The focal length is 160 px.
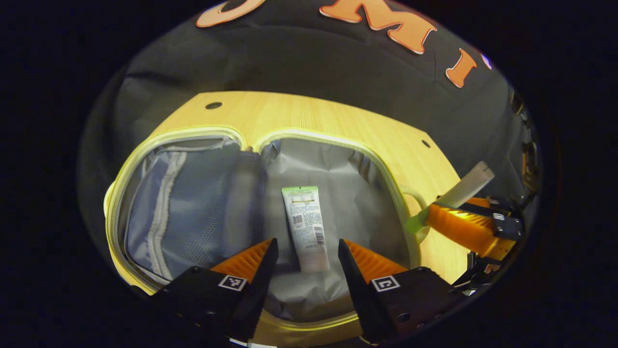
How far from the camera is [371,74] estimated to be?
380 millimetres

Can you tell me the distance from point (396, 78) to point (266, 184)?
0.58 m

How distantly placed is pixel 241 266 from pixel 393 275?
0.336 ft

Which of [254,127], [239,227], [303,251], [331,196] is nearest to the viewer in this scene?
[239,227]

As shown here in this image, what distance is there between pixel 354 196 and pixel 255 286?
21.3cm

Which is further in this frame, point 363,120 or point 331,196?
point 363,120

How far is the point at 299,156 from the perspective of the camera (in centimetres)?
26.6

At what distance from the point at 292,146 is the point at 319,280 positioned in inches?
9.03

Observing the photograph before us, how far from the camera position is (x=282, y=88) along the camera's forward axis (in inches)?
17.59

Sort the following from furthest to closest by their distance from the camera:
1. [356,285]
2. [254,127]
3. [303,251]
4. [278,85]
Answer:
1. [278,85]
2. [254,127]
3. [303,251]
4. [356,285]

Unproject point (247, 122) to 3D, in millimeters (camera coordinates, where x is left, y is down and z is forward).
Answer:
(150, -152, 339)

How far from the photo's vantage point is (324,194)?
24.7cm

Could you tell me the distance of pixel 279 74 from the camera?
387 mm

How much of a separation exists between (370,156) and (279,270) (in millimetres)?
240

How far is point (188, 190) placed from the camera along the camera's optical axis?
0.16 metres

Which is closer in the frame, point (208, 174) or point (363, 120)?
point (208, 174)

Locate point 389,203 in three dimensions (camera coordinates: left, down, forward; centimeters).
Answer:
(-12.2, 4.6, 20.6)

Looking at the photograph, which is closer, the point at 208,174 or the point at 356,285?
the point at 356,285

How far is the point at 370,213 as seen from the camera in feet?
0.73

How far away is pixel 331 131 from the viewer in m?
0.39

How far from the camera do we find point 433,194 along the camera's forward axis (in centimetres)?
32.6

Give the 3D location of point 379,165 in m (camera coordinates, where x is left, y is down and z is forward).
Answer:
(-0.117, -0.021, 0.236)

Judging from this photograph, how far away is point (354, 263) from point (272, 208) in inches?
5.52
